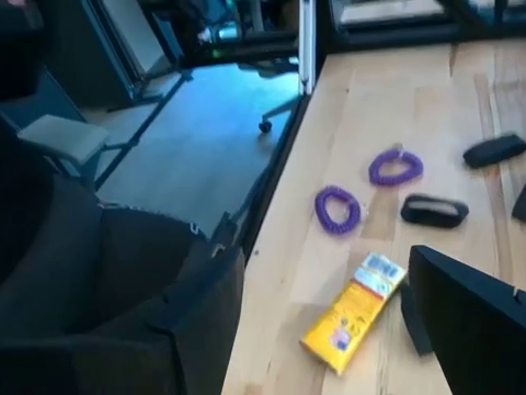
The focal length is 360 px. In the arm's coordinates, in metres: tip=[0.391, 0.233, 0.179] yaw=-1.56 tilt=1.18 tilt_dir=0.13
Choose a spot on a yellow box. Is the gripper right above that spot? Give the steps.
Yellow box: pixel (356, 313)
Where the gripper would land: below the picture
Error right in the picture ≈ -0.012 m
Error up in the picture ≈ 0.066 m
Picture right, in the arm's axes = (cos(yaw), sin(yaw)) = (cos(-1.56), sin(-1.56)) = (0.011, -1.000)
Picture up, in the arm's axes = (-sin(yaw), cos(yaw)) = (1.000, 0.011)
Move = error right · picture right + error up · picture up = -0.012 · (0.011, -1.000) + 0.066 · (1.000, 0.011) = (0.066, 0.013) m
New position = tip + move = (0.391, 0.233) + (0.066, 0.013) = (0.457, 0.246) m
Length of the move = √(0.066² + 0.013²) = 0.067 m
Lined up (within 0.02 m)? 0.067 ≥ 0.02, so no
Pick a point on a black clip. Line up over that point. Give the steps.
Black clip: pixel (434, 211)
Where the gripper would land: below the picture
Error right in the picture ≈ 0.068 m
Error up in the picture ≈ 0.153 m
Picture right, in the arm's axes = (cos(yaw), sin(yaw)) = (cos(-1.56), sin(-1.56)) = (0.011, -1.000)
Picture up, in the arm's axes = (-sin(yaw), cos(yaw)) = (1.000, 0.011)
Move = error right · picture right + error up · picture up = 0.068 · (0.011, -1.000) + 0.153 · (1.000, 0.011) = (0.154, -0.066) m
New position = tip + move = (0.391, 0.233) + (0.154, -0.066) = (0.545, 0.167) m
Length of the move = √(0.154² + (-0.066)²) = 0.168 m
Already lined up (within 0.02 m)? 0.168 ≥ 0.02, so no
